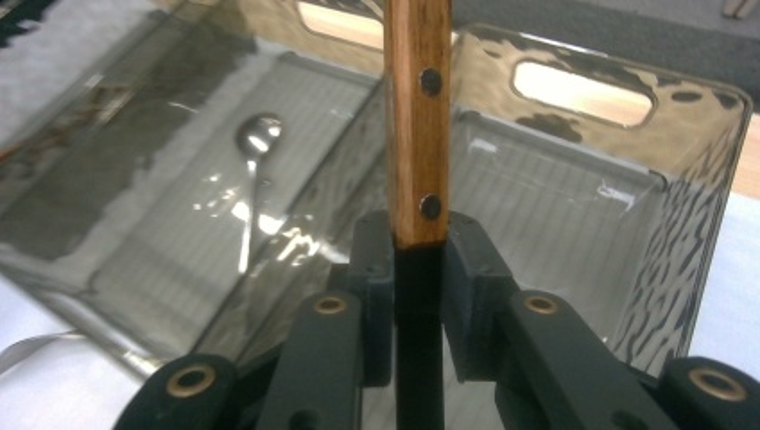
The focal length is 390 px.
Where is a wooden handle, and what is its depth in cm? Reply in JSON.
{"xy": [418, 18], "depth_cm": 7.9}
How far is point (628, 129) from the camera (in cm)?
25.0
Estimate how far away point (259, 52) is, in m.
0.36
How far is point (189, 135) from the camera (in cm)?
32.1
